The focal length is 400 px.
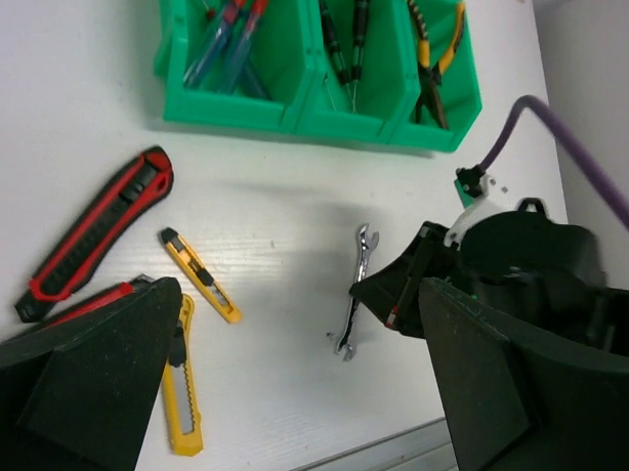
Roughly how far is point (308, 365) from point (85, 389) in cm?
31.0

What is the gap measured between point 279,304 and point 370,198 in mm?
168

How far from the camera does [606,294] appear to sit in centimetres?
22.9

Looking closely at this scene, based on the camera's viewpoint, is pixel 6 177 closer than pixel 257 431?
Yes

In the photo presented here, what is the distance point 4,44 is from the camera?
290mm

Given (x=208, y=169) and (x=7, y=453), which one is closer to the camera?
(x=7, y=453)

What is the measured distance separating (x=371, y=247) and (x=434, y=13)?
0.301 m

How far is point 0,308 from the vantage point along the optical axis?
0.263 m

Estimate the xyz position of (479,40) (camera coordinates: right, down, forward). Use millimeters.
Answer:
(271, -320, 655)

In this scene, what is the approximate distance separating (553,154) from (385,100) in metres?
0.469

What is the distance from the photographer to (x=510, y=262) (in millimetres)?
218

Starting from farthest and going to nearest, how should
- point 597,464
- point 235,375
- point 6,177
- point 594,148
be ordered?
point 594,148 → point 235,375 → point 6,177 → point 597,464

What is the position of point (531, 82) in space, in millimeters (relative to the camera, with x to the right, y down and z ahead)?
(396, -280, 728)

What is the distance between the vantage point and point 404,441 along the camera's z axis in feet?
1.420

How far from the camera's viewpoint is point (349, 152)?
0.454 metres

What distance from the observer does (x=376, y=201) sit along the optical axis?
1.525 ft

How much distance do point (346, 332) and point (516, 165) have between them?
1.440 feet

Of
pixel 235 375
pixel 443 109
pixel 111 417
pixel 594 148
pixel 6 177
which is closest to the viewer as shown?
pixel 111 417

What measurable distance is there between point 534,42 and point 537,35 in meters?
0.099

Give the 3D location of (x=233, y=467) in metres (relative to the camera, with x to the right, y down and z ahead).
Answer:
(-0.068, 0.194, 0.328)

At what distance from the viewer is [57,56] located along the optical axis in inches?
12.11

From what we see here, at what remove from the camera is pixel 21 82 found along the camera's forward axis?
11.48 inches

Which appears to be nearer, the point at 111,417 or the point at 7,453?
the point at 7,453
